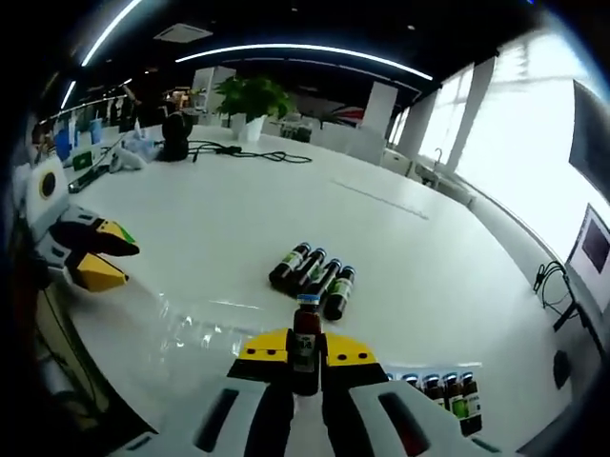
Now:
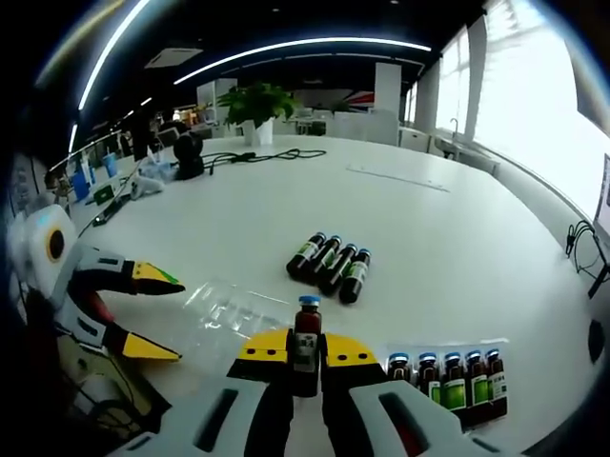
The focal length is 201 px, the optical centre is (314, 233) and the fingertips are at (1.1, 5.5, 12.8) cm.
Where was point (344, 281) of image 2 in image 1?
[329, 297]
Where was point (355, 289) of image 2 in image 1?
[340, 307]
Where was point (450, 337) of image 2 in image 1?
[427, 359]
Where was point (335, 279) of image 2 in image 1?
[321, 294]
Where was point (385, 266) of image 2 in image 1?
[368, 285]
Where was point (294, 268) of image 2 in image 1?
[278, 278]
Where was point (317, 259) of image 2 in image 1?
[303, 271]
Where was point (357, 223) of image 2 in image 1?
[340, 238]
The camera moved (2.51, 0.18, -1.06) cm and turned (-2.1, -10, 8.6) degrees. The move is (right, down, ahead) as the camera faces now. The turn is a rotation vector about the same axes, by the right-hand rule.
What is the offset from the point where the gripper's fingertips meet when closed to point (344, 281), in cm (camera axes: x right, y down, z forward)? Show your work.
In image 1: (329, 297)
Lens distortion: small
Without the rotation = (329, 297) rotated by (2.1, 10, -8.6) degrees = (374, 285)
Shift in x = 374 - 344 = 30 px
Pixels from centre = 374 - 314 = 60 px
Depth = (focal length × move right - pixels from centre × move ahead) / shift = (201 × 2.51 - 60 × (-1.06)) / 30 = (504.51 - (-63.6)) / 30 = 568.11 / 30 = 18.9 cm
Right of the camera = (x - centre x) × depth / focal length = (344 - 314) × 18.9 / 201 = 2.8 cm
Down from the camera = (y - centre y) × depth / focal length = (281 - 233) × 18.9 / 201 = 4.5 cm
Offset = (right, down, depth) - fingertips = (2.8, 4.5, 18.9) - (1.1, 5.5, 12.8) = (1.7, -1.0, 6.1) cm
Between the fingers? no
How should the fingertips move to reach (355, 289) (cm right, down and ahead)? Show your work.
In image 1: (340, 307)
Lens distortion: small
Without the rotation = (340, 307) rotated by (2.1, 10, -8.6) degrees = (387, 294)
Shift in x = 387 - 355 = 32 px
Pixels from centre = 387 - 314 = 73 px
Depth = (focal length × move right - pixels from centre × move ahead) / shift = (201 × 2.51 - 73 × (-1.06)) / 32 = (504.51 - (-77.38)) / 32 = 581.89 / 32 = 18.2 cm
Right of the camera ≈ 3.8 cm
Down from the camera ≈ 5.3 cm
Offset = (right, down, depth) - fingertips = (3.8, 5.3, 18.2) - (1.1, 5.5, 12.8) = (2.7, -0.2, 5.4) cm
Between the fingers? no
